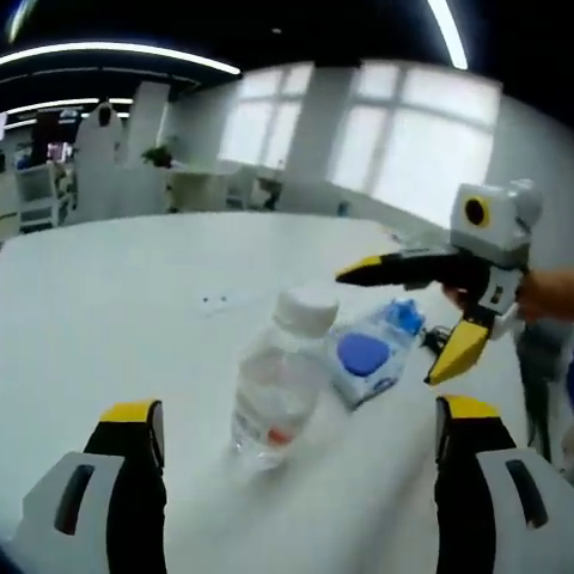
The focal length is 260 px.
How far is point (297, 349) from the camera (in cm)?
13.5
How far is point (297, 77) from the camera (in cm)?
257.5
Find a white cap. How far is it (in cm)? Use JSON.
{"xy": [306, 310], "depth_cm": 12.6}
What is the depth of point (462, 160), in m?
1.778
